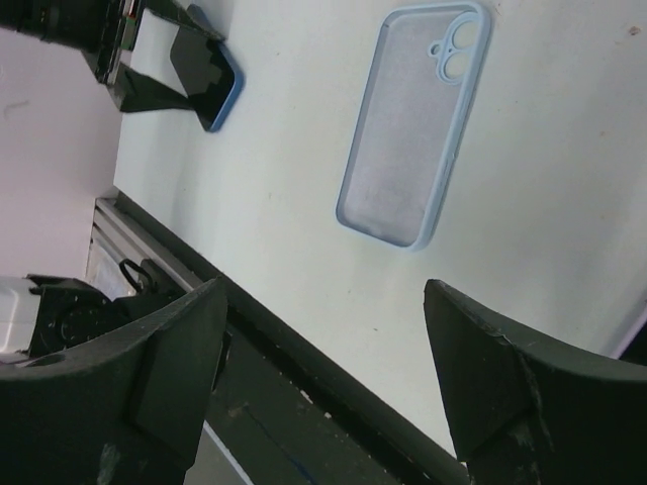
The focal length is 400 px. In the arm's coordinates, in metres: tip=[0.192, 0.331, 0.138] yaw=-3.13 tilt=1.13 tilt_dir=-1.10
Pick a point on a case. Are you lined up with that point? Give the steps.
Case: pixel (430, 50)
Spot straight below the gripper: (465, 280)
Gap right in the image ≈ -0.015 m
Gap up in the image ≈ 0.145 m
Image right, in the arm's axes = (cos(yaw), sin(yaw)) = (cos(-3.13), sin(-3.13)) = (-1.000, -0.012)
Image up, in the arm's axes = (-sin(yaw), cos(yaw)) = (0.012, -1.000)
Move = gap right × image right + gap up × image up = -0.015 × (-1.000, -0.012) + 0.145 × (0.012, -1.000) = (0.017, -0.145) m
New position = tip + move = (0.192, 0.331) + (0.017, -0.145) = (0.209, 0.186) m
Length of the move = √(0.017² + (-0.145)²) = 0.146 m
Lined up (within 0.02 m)? 0.146 ≥ 0.02, so no
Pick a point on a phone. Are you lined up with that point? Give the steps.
Phone: pixel (209, 75)
Spot straight below the gripper: (465, 280)
Gap right in the image ≈ -0.256 m
Gap up in the image ≈ 0.206 m
Image right, in the arm's axes = (cos(yaw), sin(yaw)) = (cos(-3.13), sin(-3.13)) = (-1.000, -0.012)
Image up, in the arm's axes = (-sin(yaw), cos(yaw)) = (0.012, -1.000)
Move = gap right × image right + gap up × image up = -0.256 × (-1.000, -0.012) + 0.206 × (0.012, -1.000) = (0.258, -0.203) m
New position = tip + move = (0.192, 0.331) + (0.258, -0.203) = (0.450, 0.128) m
Length of the move = √(0.258² + (-0.203)²) = 0.328 m
Lined up (within 0.02 m)? 0.328 ≥ 0.02, so no
